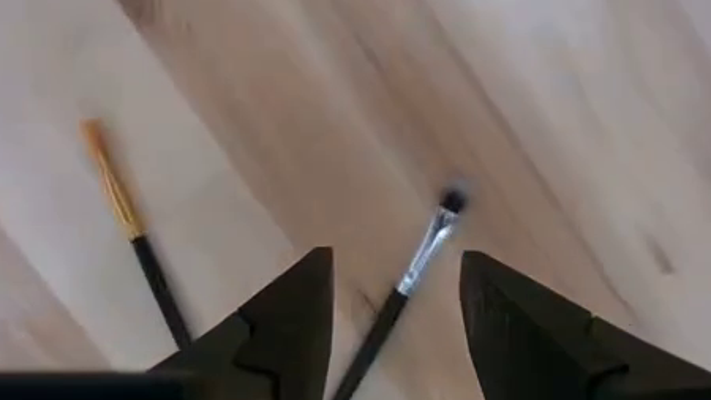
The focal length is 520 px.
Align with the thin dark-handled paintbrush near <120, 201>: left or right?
left
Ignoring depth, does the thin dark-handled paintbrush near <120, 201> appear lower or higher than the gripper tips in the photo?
higher
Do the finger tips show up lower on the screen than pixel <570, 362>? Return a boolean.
false
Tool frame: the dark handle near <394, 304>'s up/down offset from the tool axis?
0.040 metres down
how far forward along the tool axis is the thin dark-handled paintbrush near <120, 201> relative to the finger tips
0.066 metres
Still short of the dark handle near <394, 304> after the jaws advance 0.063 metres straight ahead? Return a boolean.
false
